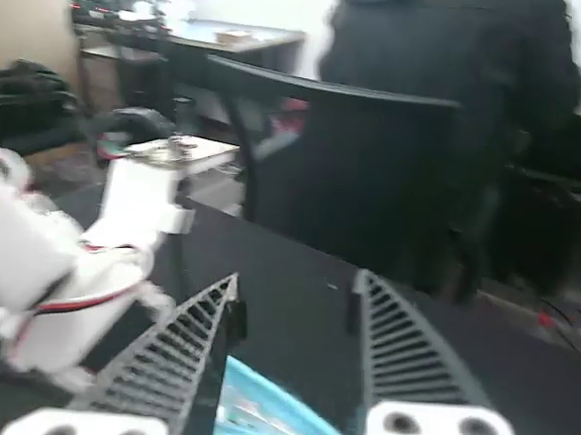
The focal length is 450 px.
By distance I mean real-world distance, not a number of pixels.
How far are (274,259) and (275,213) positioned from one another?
285mm

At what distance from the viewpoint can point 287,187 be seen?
2.630 feet

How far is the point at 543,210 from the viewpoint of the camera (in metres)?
1.369

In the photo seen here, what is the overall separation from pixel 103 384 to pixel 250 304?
1.364 feet

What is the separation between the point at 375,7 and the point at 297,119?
0.697 ft

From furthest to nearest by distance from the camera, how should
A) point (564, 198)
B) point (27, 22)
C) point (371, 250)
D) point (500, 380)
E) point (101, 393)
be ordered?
point (27, 22)
point (564, 198)
point (371, 250)
point (500, 380)
point (101, 393)

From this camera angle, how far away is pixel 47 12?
1.868 metres

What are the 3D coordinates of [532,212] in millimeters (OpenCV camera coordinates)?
(735, -17, 1389)

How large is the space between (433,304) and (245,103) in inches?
17.41

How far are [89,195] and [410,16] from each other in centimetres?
55.7

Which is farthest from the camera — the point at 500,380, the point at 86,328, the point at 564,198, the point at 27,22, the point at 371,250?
the point at 27,22

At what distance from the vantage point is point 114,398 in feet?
0.266

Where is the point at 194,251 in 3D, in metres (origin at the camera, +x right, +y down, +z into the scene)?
(-0.121, 0.043, 0.567)

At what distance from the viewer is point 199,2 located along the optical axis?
100.40 inches

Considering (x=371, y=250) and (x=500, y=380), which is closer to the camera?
(x=500, y=380)

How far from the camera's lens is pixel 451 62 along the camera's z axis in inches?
26.18

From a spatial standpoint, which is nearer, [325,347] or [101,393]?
[101,393]

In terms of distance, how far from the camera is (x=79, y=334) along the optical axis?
0.151m

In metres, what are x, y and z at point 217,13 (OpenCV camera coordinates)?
(-0.414, -1.157, 2.519)

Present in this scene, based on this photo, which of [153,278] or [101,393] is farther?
[153,278]

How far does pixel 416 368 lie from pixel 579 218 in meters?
1.484

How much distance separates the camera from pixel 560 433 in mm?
390

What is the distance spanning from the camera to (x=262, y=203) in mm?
847
